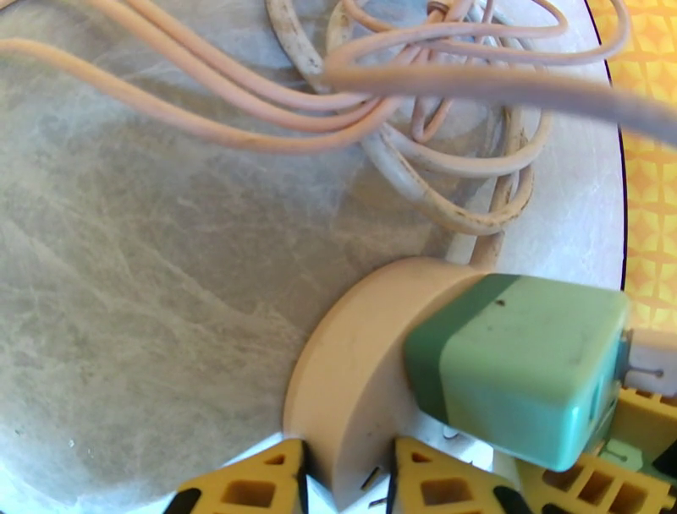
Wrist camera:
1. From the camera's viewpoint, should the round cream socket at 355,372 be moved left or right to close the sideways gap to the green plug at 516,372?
Right
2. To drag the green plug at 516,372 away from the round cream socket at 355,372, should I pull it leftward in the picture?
No
